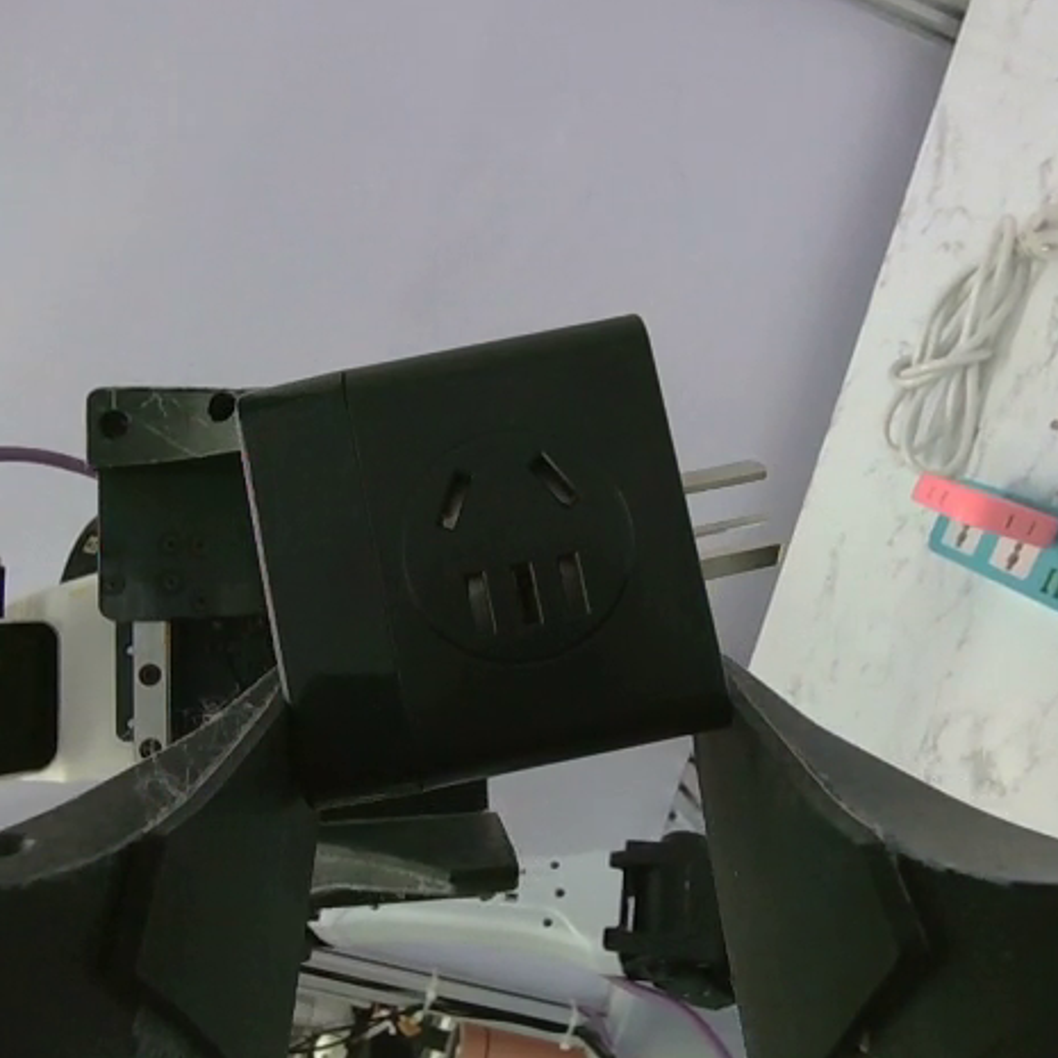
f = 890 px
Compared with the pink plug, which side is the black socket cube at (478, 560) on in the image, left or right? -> left
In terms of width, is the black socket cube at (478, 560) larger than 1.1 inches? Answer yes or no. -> yes
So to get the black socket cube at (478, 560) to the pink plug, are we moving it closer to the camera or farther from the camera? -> farther
